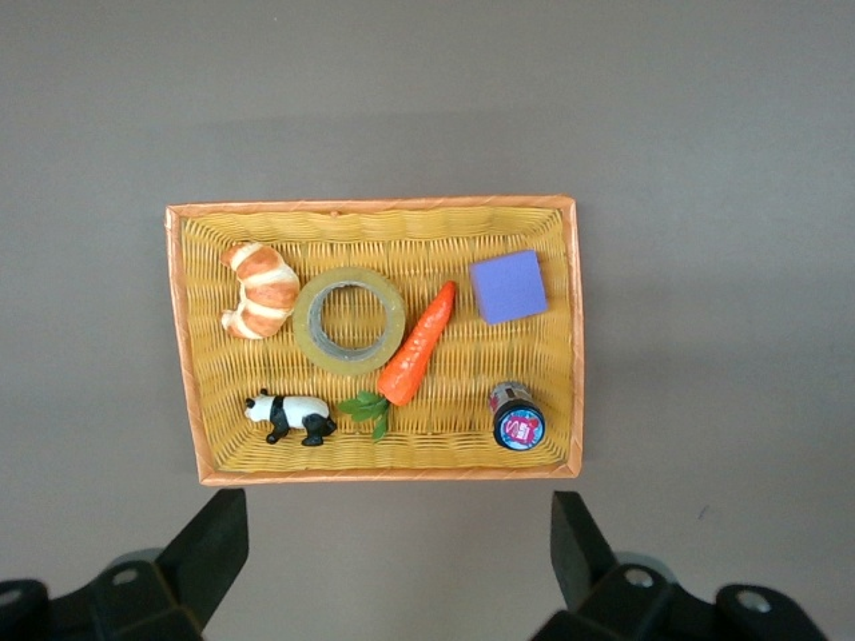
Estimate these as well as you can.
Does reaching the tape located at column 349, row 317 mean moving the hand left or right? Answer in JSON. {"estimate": "left"}
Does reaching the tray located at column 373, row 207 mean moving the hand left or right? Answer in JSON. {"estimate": "left"}
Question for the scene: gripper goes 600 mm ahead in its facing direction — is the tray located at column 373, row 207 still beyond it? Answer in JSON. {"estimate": false}
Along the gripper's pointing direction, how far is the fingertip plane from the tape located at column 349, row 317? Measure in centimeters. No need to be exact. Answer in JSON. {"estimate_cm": 41}
